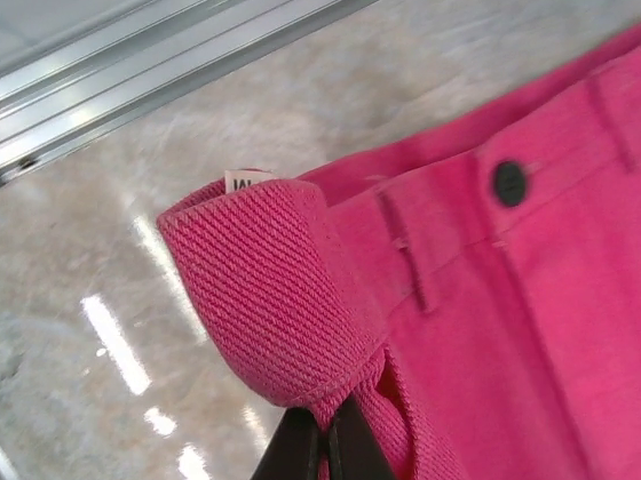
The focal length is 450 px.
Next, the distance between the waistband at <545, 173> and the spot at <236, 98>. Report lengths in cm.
My estimate is 14.2 centimeters.
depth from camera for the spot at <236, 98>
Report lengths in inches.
I'd say 8.0 inches.
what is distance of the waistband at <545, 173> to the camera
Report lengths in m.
Estimated at 0.201 meters.
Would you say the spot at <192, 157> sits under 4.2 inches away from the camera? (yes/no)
no
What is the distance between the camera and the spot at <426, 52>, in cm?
I'd say 20.9 centimeters.
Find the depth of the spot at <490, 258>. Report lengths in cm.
The spot at <490, 258> sits about 19.5 centimeters away.
